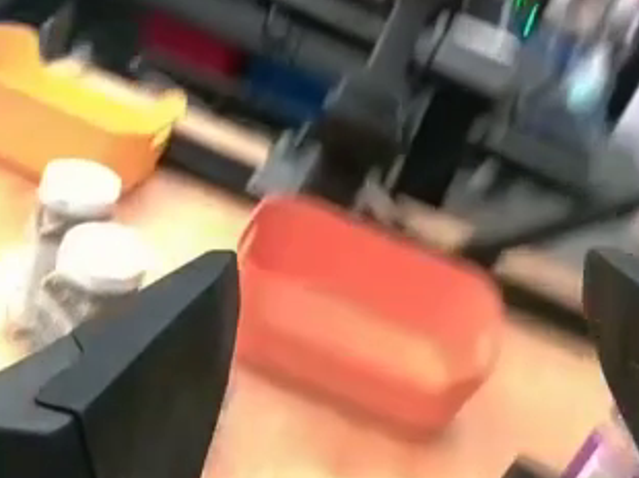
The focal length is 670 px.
open gripper how much for the white cap at x=81, y=184? No need to be exact.
Around 5 cm

Let me check the distance from the white cap at x=81, y=184 to the orange tray at x=374, y=316. No need to be exact.
Around 30 cm

Check which of the orange tray at x=374, y=316 and the white cap at x=81, y=184 is farther from the camera.
The orange tray

